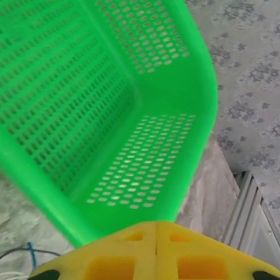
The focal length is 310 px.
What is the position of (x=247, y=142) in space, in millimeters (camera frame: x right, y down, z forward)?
(213, 5, 606)

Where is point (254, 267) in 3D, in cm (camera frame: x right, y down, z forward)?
(2.4, 2.7, 6.5)

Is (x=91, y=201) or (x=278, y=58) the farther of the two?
(x=278, y=58)

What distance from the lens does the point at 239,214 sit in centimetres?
56.5

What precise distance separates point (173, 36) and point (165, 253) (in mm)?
307

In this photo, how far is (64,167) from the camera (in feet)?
0.965

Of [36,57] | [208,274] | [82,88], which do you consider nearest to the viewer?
[208,274]

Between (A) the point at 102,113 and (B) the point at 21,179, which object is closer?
(B) the point at 21,179

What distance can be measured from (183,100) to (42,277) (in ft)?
1.016

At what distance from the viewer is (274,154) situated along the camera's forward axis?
1.940 feet

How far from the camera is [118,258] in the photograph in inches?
2.88

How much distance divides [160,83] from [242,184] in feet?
1.104

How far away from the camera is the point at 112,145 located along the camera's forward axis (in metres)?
0.340

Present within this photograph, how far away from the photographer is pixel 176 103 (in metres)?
0.361

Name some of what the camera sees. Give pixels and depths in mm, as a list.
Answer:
- green basket (92, 75): 337 mm

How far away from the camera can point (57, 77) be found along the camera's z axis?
302 mm

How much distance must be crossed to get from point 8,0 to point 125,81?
0.504ft

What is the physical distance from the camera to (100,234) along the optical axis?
0.650ft
